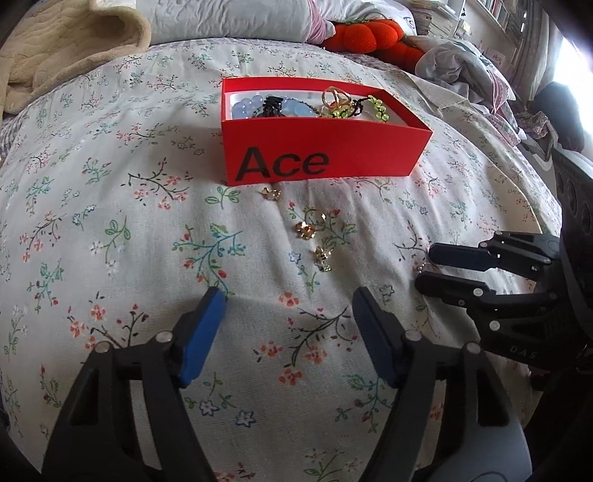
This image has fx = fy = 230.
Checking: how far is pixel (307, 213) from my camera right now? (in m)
around 0.168 meters
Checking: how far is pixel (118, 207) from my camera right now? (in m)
around 0.132 meters
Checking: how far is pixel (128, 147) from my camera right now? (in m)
around 0.177 meters
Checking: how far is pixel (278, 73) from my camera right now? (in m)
around 0.355 meters
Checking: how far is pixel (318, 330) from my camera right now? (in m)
around 0.116 meters
